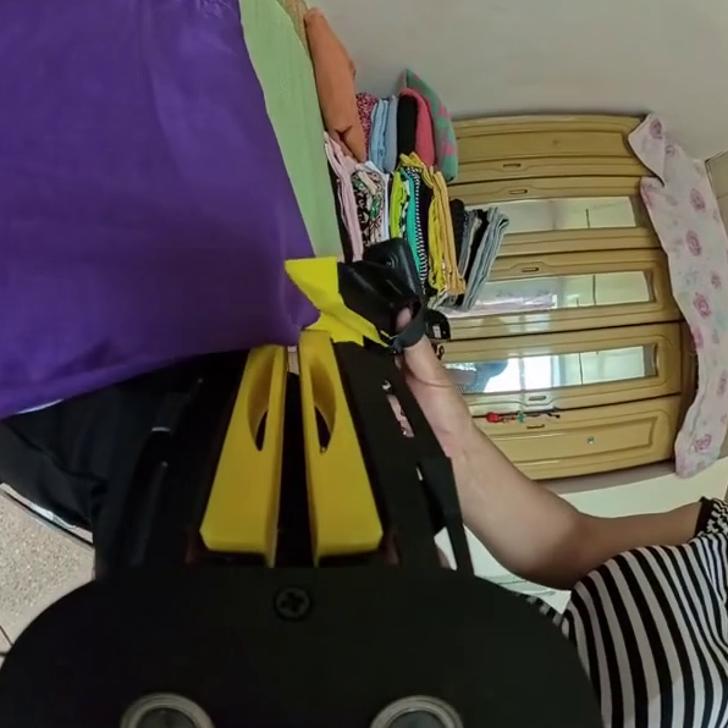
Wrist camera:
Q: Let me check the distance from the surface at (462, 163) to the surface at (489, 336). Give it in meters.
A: 0.74
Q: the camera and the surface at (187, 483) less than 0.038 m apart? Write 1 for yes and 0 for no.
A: 0
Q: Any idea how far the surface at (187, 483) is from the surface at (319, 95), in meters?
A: 0.83
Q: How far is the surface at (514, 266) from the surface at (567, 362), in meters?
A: 0.46
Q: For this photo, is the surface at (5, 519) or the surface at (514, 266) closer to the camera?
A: surface at (5, 519)
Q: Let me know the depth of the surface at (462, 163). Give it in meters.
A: 1.30
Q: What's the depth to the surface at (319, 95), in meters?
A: 0.61
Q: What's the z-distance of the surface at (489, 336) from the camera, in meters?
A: 1.41
